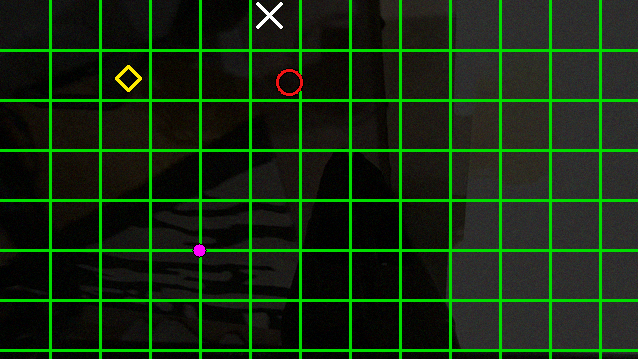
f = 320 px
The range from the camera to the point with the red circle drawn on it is 53.0 centimetres.
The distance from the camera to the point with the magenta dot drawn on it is 81.1 centimetres.
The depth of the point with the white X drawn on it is 48.8 centimetres.
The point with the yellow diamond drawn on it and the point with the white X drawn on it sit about 23.4 centimetres from each other.
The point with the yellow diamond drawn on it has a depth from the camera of 35.4 centimetres.
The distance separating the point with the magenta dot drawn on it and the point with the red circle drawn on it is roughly 50.9 centimetres.
